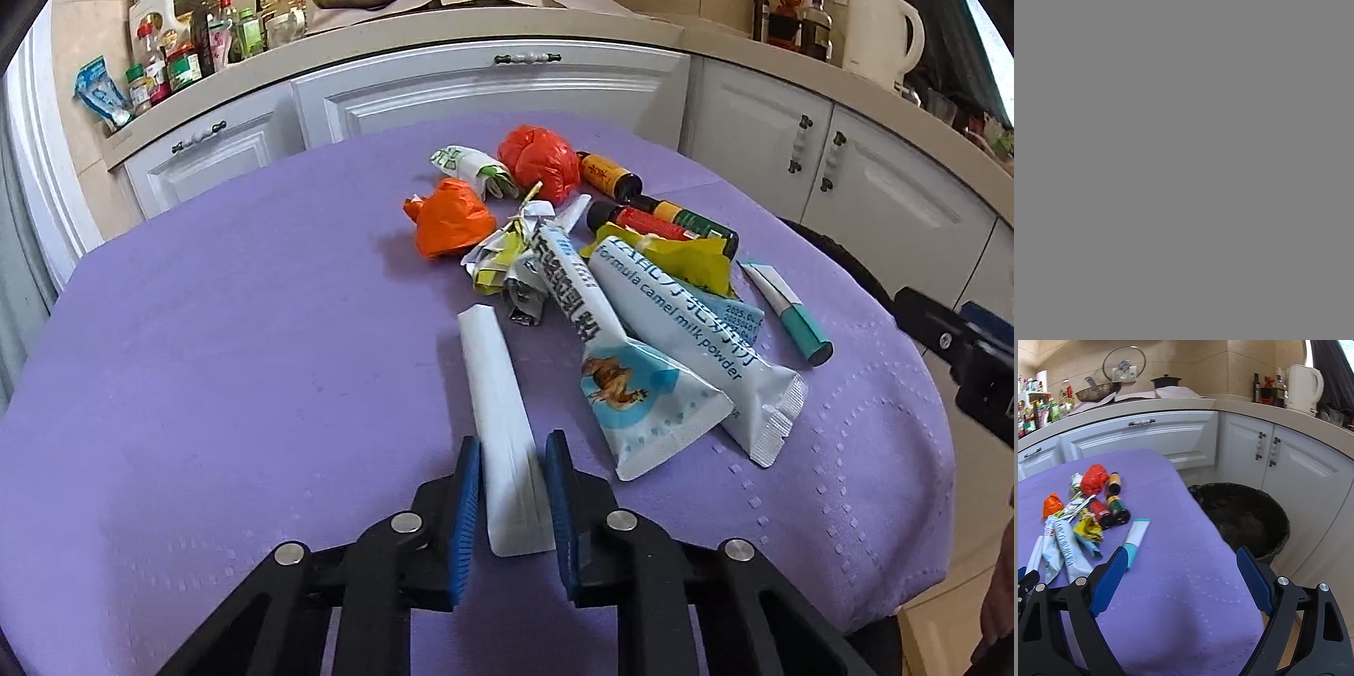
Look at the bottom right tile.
depth of the teal-and-white tube at (1137, 539) 0.177 metres
camera to the black-lined bin at (1247, 518) distance pls 0.449 metres
What is the distance between the teal-and-white tube at (1137, 539) and the black-lined bin at (1247, 518), measured point to point? 0.361 metres
The point at (1126, 500) — depth? 0.253 metres
